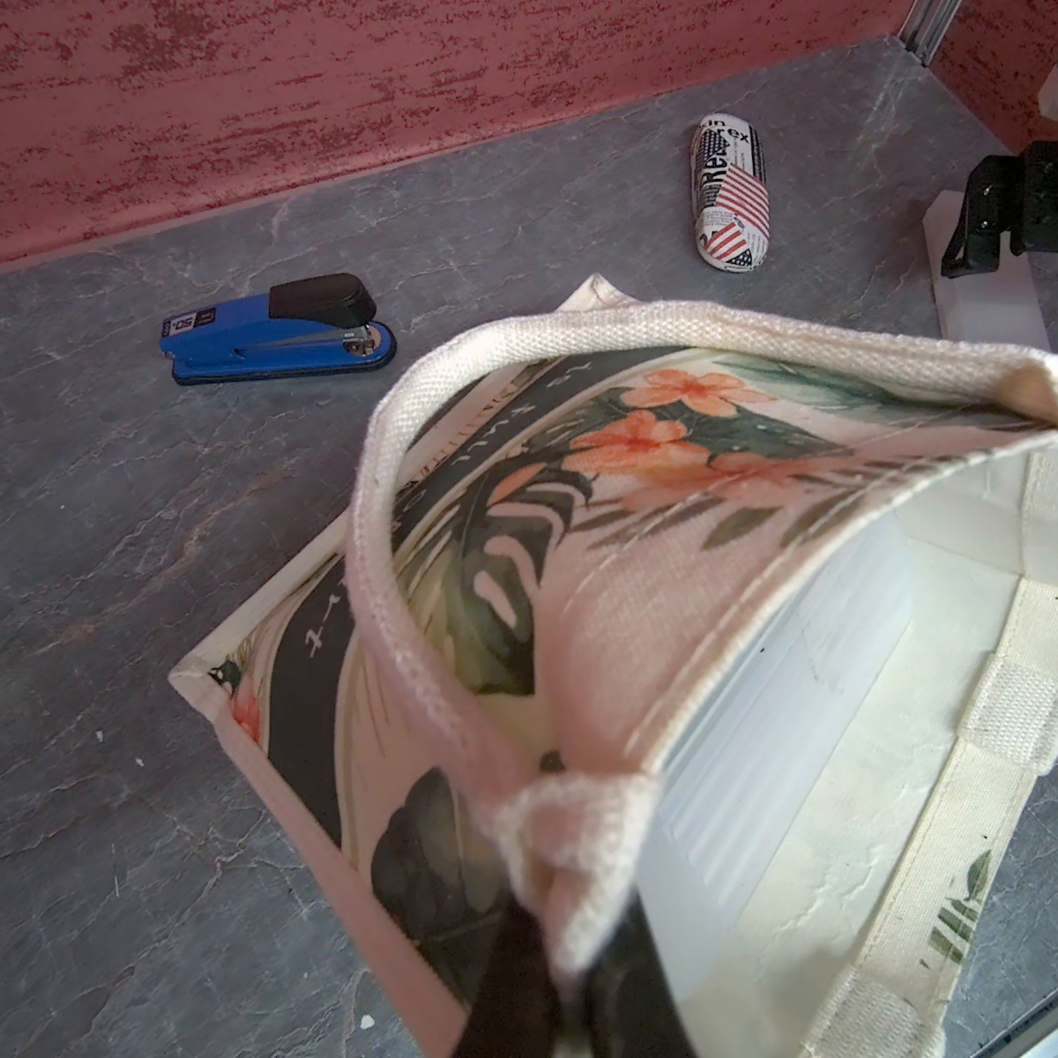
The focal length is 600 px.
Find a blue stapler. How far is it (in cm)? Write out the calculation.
Pixel: (308, 328)
Edge pixels: (160, 343), (373, 319)
Size in pixels = √((373 − 160)² + (343 − 319)²) = 214 px
True size ≈ 14.6 cm
Depth = focal length × true size ÷ size in pixels = 600 × 14.6 ÷ 214 = 40.9 cm
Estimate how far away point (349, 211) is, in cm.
51.1
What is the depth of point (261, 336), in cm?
41.4
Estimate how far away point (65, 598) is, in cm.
37.0
